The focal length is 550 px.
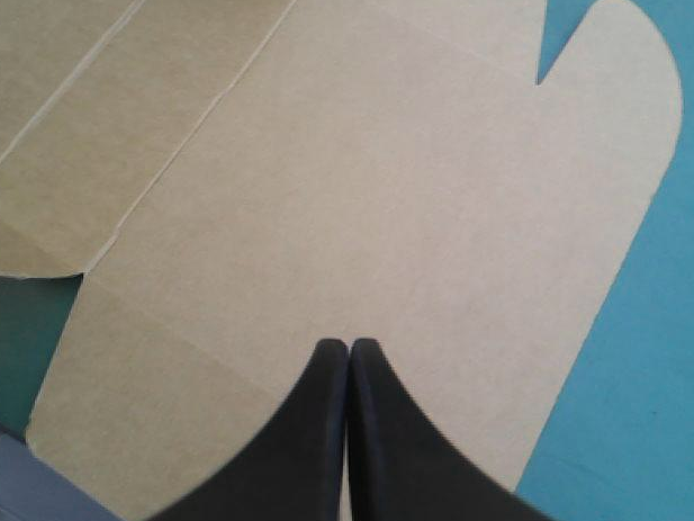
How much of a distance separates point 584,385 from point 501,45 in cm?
23.8

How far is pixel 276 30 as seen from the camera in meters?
0.40

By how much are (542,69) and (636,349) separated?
19.9 cm

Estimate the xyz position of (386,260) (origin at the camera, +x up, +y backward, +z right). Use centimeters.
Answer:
(0.0, -35.3, 2.5)

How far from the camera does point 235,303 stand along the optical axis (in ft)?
1.13

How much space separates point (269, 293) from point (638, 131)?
0.890 ft

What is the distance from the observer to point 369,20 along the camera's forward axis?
0.40 m

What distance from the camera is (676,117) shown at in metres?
0.38

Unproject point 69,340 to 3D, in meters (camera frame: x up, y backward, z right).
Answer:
(-0.048, -0.340, -0.168)

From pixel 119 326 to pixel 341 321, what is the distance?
0.14m

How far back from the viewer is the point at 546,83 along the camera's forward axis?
0.39 m

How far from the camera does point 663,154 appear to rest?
37.5 cm

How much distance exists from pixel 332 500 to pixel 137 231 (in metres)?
0.32

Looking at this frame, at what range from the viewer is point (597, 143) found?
0.38 metres

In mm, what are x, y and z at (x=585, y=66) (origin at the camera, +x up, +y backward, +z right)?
(137, -393, 169)

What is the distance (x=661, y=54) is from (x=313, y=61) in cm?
24.9

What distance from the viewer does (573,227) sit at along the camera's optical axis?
0.36 meters

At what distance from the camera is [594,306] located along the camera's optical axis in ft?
1.14
